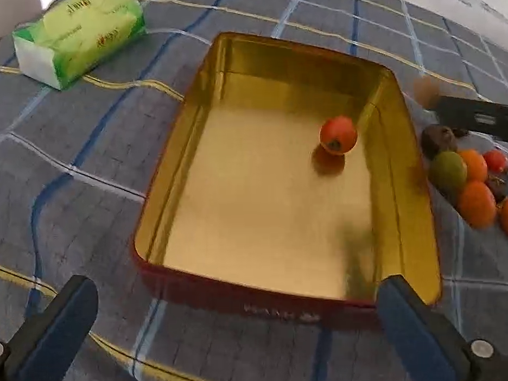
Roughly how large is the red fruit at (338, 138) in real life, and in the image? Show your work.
Actual size ≈ 3.1 cm
Opposite edges: (333, 118), (342, 154)
Size in the image = √((342 − 333)² + (154 − 118)²) = 37 px
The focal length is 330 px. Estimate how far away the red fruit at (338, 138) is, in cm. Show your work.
Distance from the camera = focal length × actual size / size in the image = 330 × 3.1 / 37 = 27.6 cm
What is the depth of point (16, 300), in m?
0.19
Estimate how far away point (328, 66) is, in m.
0.31
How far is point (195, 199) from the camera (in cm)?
23.8
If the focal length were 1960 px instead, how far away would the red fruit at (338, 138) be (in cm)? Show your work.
Distance from the camera = focal length × actual size / size in the image = 1960 × 3.1 / 37 = 164.2 cm
